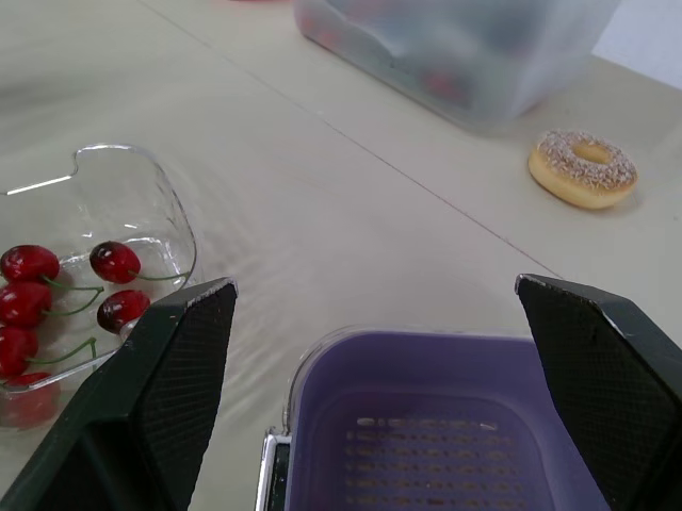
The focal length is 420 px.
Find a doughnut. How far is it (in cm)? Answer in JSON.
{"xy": [583, 169], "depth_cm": 35.8}
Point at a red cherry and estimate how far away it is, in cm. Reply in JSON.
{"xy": [124, 306], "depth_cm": 25.9}
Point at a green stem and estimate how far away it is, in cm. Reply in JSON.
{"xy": [91, 341], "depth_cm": 26.6}
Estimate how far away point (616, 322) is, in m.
0.07
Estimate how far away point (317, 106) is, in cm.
44.7
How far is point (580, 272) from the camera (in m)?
0.32
